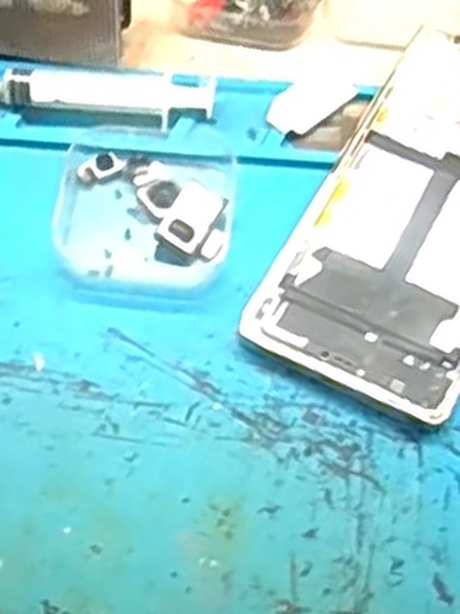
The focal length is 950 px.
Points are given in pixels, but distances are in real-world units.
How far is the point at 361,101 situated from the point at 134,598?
21.5cm

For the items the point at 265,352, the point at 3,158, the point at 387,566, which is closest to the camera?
the point at 387,566

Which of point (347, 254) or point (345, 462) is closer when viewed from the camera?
point (345, 462)

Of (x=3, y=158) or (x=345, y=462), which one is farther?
(x=3, y=158)

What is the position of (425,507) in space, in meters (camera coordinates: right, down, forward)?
(0.062, 0.064, 0.304)

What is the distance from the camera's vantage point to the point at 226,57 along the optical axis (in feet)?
1.354

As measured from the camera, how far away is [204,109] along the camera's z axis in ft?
1.253

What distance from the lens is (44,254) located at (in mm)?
347

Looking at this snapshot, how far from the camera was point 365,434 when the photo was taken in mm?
318

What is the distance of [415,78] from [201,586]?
218 millimetres

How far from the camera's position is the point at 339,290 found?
33.6 cm

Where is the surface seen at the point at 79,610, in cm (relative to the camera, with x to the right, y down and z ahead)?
(-4.5, 9.2, 28.0)

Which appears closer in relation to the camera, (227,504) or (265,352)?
(227,504)

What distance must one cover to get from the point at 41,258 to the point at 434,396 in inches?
5.75

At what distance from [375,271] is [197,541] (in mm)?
114

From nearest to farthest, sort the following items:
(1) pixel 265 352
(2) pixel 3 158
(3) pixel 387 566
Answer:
(3) pixel 387 566 < (1) pixel 265 352 < (2) pixel 3 158

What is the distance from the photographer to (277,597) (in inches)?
11.23

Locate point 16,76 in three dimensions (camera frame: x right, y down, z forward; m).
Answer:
(-0.083, -0.088, 0.372)

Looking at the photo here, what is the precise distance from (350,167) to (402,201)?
0.077ft

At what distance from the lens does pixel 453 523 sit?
0.302 metres

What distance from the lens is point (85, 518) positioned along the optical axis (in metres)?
0.296

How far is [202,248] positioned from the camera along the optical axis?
1.139 feet

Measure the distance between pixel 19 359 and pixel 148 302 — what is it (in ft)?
0.164
